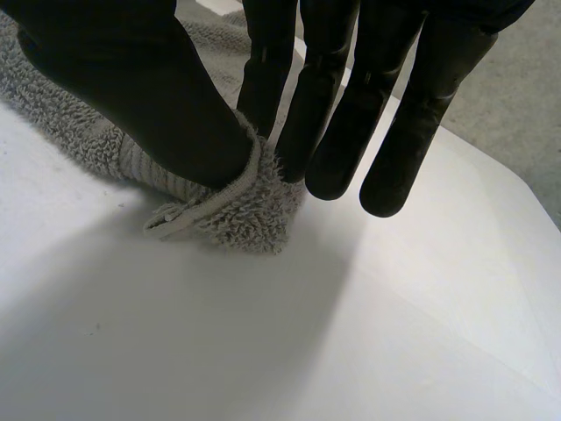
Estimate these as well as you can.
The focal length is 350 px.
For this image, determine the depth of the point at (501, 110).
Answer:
23.3 in
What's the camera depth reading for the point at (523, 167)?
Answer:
24.3 in
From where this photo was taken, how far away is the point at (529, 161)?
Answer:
24.0 in
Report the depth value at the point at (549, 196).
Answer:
24.4 in
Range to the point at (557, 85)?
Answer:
21.6 in
